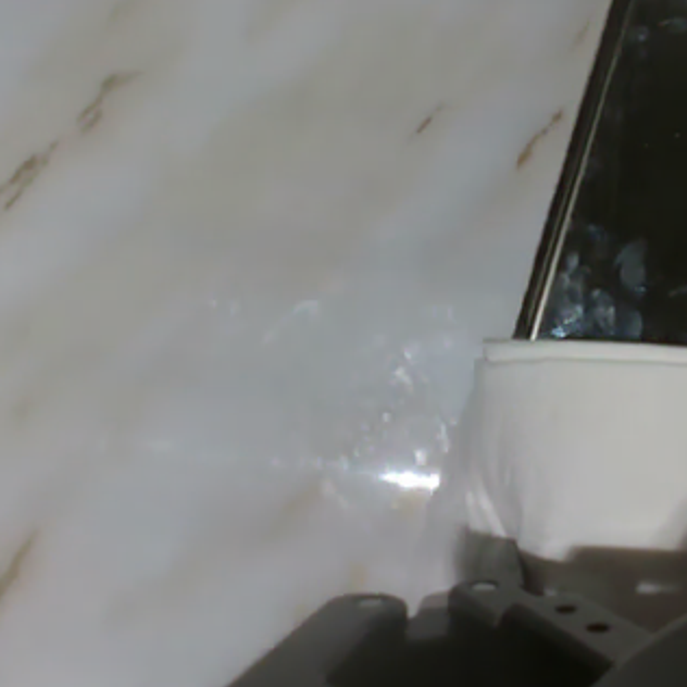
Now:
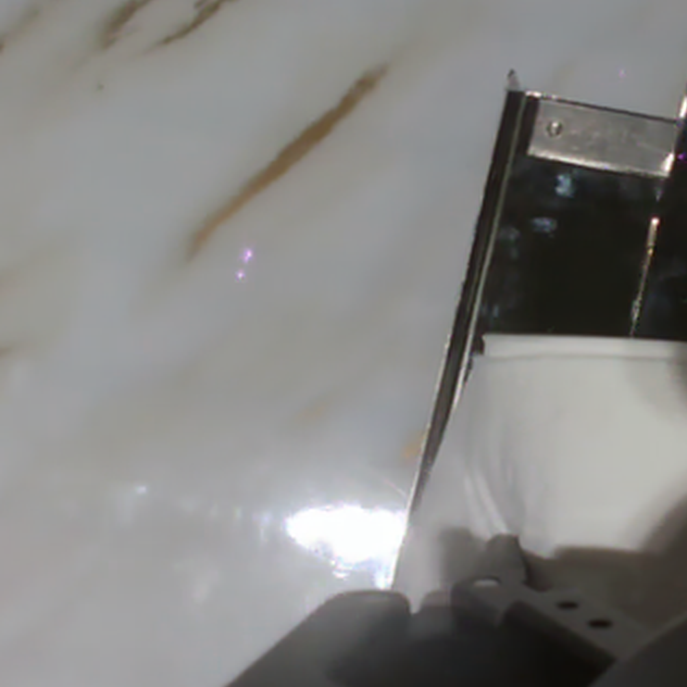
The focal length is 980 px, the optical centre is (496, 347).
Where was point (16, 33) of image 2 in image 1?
out of view
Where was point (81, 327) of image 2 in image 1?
[199, 53]
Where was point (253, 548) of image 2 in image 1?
[375, 259]
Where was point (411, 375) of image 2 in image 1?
[523, 81]
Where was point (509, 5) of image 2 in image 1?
out of view
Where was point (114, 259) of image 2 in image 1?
out of view
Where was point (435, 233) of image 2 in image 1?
out of view
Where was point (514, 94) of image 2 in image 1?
out of view
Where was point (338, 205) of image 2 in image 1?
out of view
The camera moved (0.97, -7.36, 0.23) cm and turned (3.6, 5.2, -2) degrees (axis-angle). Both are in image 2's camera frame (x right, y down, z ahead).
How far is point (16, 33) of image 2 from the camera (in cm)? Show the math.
Match in image 1: out of view, so can't triangulate
Depth ≈ 33.0 cm
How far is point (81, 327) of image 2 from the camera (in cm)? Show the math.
Match in image 1: (199, 53)
Lens distortion: small
Corrected for the turn = (199, 53) rotated by (-3.6, -5.2, 2) degrees = (115, 99)
Disparity in y = 99 − 327 = -228 px
Pixels from centre = 99 − 347 = -248 px
Depth = (focal length × move down − pixels from centre × move ahead) ÷ disparity = (980 × (-7.36) − (-248) × 0.23) ÷ (-228) = (-7212.8 − (-57.04)) ÷ (-228) = -7155.76 ÷ (-228) = 31.4 cm
